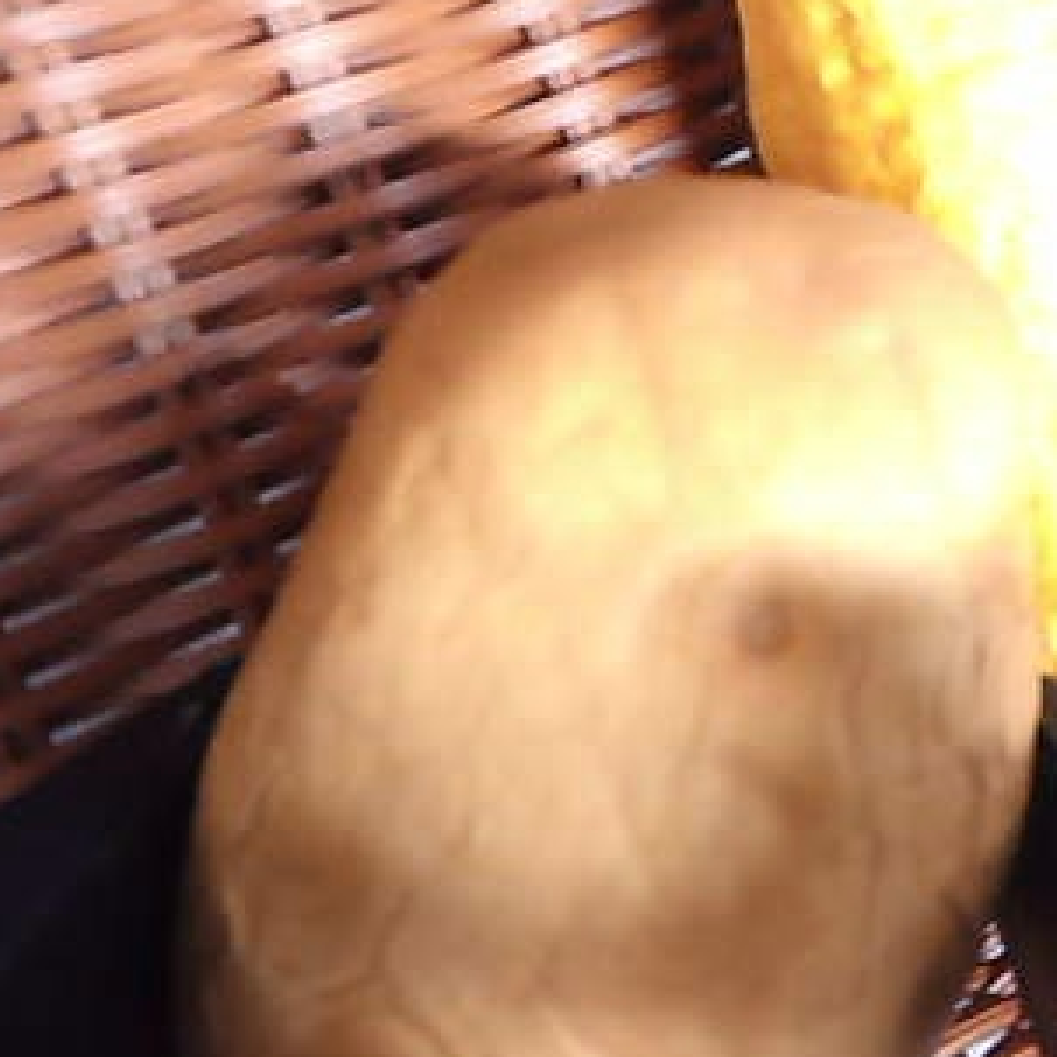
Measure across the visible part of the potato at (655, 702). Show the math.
Physical size ≈ 5.4 cm
Edge pixels: (231, 692), (1036, 711)
Size in the image = √((1036 − 231)² + (711 − 692)²) = 805 px
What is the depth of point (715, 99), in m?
0.19
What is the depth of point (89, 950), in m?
0.10
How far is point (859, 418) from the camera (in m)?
0.10
